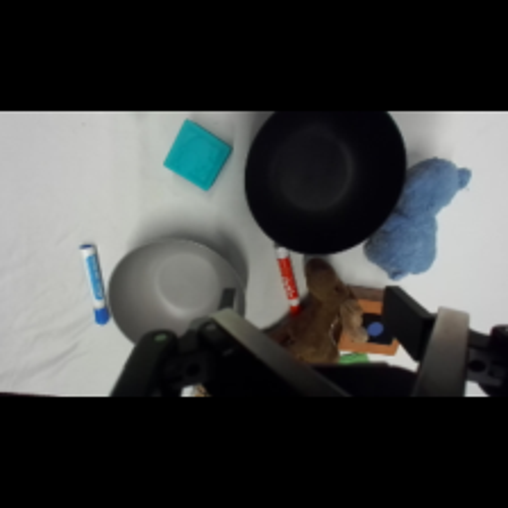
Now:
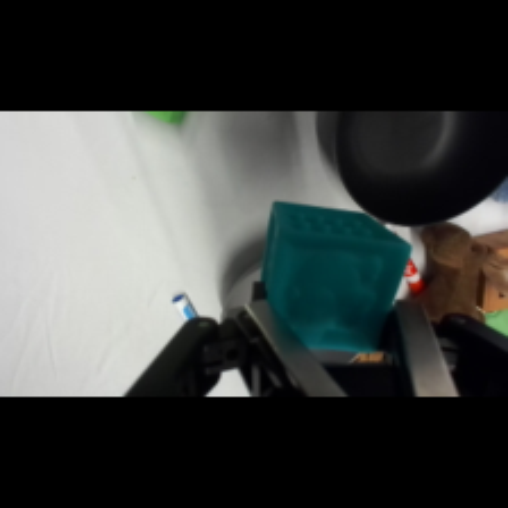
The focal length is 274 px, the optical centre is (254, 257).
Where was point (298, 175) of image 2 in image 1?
[225, 180]
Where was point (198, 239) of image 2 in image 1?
[123, 200]
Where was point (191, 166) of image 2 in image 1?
[138, 136]
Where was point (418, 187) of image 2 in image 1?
[314, 226]
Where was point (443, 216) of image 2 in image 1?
[317, 252]
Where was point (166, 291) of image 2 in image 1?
[77, 237]
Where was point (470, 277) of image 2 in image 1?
[328, 312]
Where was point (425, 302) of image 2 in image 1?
[293, 323]
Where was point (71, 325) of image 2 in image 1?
out of view
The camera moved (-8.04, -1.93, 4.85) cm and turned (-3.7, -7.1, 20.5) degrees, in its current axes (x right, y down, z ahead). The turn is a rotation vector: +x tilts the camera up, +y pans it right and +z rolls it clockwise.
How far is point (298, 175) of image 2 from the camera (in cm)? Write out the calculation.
Match in image 1: (225, 180)
Lens distortion: small
With the camera's turn undone = (225, 180) rotated by (3.7, 7.1, -20.5) degrees = (230, 171)
Shift in x = 230 - 298 = -68 px
Pixels from centre = 230 - 254 = -24 px
Depth = (focal length · move right - pixels from centre · move ahead) / shift = (274 · (-8.04) - (-24) · 4.85) / (-68) = (-2202.96 - (-116.4)) / (-68) = -2086.56 / (-68) = 30.7 cm
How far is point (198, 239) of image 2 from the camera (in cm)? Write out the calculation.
Match in image 1: (123, 200)
Lens distortion: small
With the camera's turn undone = (123, 200) rotated by (3.7, 7.1, -20.5) degrees = (147, 227)
Shift in x = 147 - 198 = -51 px
Pixels from centre = 147 - 254 = -107 px
Depth = (focal length · move right - pixels from centre · move ahead) / shift = (274 · (-8.04) - (-107) · 4.85) / (-51) = (-2202.96 - (-518.95)) / (-51) = -1684.01 / (-51) = 33.0 cm
